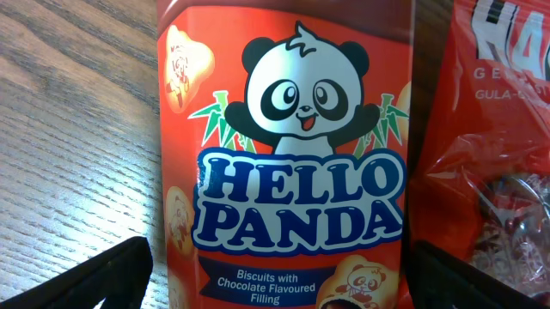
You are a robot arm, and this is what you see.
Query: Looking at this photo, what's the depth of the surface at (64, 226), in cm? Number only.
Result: 10.5
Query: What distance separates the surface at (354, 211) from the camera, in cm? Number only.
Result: 7.6
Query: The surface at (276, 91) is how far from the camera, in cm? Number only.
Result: 7.0
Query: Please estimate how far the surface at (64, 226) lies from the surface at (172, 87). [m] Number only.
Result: 0.076
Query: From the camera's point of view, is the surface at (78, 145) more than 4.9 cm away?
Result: Yes.
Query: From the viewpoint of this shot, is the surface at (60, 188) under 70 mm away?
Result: No.
